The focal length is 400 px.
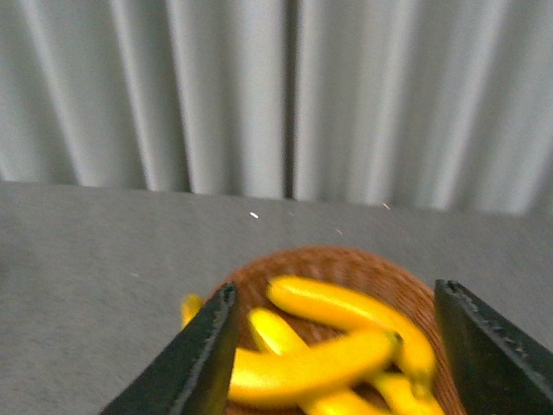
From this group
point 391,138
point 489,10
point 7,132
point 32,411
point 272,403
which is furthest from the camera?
point 7,132

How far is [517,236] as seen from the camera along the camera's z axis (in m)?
0.608

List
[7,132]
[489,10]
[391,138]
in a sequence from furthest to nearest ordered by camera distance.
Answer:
1. [7,132]
2. [391,138]
3. [489,10]

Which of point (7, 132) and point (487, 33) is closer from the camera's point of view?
point (487, 33)

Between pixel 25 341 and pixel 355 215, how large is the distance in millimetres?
475

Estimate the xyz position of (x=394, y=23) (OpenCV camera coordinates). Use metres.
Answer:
(0.152, -0.237, 0.498)

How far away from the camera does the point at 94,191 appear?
2.289ft

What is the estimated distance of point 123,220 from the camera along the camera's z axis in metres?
0.627

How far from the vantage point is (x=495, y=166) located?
22.82 inches

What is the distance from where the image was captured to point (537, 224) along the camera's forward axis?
635 mm

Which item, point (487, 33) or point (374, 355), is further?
point (487, 33)

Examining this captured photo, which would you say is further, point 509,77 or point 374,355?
point 509,77

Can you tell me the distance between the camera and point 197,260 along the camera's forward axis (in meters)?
0.551

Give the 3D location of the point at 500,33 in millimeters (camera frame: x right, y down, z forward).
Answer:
(287, -223, 489)

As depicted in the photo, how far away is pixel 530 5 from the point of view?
0.471 metres

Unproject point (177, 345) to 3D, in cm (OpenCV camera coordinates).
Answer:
(-1.9, 2.6, 7.5)

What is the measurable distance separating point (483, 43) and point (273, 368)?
1.554 feet

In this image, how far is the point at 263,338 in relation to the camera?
386mm

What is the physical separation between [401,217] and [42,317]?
52.2 cm

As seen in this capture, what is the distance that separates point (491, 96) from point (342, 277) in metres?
0.328

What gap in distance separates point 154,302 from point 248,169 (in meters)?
0.267

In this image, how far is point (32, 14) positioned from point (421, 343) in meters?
0.636

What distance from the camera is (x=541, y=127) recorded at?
0.537 metres
